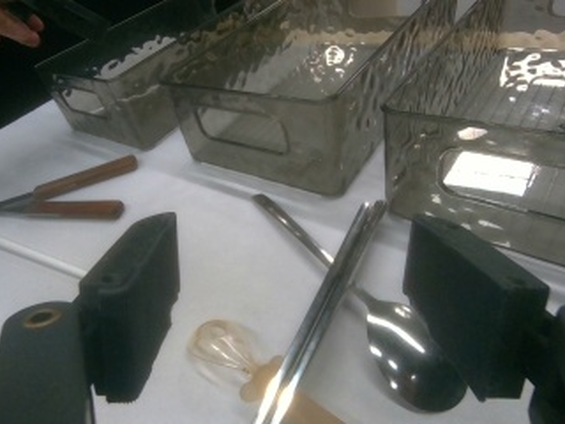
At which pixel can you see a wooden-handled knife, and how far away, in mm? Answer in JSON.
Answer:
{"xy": [82, 177], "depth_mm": 341}

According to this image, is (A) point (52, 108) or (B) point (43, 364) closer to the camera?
(B) point (43, 364)

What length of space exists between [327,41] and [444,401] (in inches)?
16.58

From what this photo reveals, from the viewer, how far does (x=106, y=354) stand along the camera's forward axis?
0.215 ft

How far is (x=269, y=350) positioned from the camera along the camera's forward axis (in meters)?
0.198

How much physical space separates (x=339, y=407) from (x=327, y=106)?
0.157 meters

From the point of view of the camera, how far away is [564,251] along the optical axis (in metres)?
0.196

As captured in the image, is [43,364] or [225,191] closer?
[43,364]

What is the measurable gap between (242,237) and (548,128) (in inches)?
9.28

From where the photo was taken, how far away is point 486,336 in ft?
0.241

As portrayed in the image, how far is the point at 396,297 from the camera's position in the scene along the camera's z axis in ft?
0.687

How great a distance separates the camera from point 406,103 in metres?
0.229

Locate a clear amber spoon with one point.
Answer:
[225, 348]

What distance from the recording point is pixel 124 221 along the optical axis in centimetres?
29.7

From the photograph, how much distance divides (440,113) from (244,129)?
14.4 centimetres

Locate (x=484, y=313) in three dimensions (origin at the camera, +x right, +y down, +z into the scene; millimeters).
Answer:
(37, 19, 74)

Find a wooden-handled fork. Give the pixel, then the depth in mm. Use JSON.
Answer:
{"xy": [73, 209], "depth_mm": 307}

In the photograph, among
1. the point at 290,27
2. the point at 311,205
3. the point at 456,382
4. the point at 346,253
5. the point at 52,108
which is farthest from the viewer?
the point at 52,108

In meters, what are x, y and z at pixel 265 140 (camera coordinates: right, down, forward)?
(-0.013, -0.052, 0.278)

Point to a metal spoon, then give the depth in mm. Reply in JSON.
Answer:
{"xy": [403, 348], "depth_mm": 181}

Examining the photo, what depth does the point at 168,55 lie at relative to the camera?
35.4 centimetres
